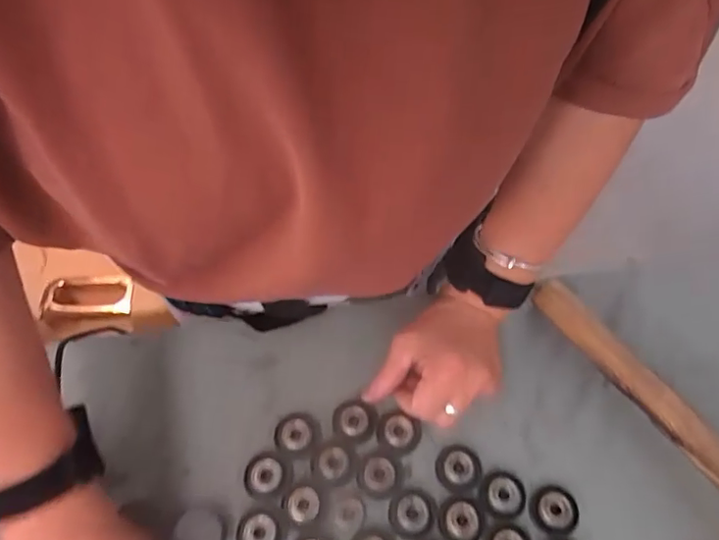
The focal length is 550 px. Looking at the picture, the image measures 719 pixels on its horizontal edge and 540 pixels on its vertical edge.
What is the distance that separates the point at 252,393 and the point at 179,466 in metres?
0.07

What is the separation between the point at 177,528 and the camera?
372 mm

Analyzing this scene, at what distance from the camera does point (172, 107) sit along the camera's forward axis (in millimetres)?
204

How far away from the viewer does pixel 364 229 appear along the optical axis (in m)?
0.25

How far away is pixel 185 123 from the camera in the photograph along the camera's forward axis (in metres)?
0.21

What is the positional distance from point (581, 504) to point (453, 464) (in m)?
0.09

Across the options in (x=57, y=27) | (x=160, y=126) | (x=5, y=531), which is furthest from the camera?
(x=5, y=531)

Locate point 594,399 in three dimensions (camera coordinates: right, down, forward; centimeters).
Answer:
(18.5, 10.1, 43.2)

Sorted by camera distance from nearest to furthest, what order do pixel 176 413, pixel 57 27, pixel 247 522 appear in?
1. pixel 57 27
2. pixel 247 522
3. pixel 176 413

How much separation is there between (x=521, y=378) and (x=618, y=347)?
0.08 m

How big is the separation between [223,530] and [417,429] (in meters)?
0.15

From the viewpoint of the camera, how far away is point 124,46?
190mm

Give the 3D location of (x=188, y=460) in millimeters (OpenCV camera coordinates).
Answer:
(-125, 140, 403)

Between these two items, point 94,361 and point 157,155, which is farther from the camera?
point 94,361

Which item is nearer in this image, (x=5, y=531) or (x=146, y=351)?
(x=5, y=531)

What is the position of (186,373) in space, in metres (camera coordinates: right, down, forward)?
(-0.139, 0.083, 0.443)

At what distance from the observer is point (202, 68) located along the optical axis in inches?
7.60

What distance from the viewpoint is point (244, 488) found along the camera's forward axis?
1.287 feet

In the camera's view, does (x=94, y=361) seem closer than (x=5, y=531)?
No

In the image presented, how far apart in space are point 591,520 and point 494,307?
0.16 m

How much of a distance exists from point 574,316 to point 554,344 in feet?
0.10

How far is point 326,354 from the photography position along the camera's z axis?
44.6 centimetres

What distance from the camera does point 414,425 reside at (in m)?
0.42
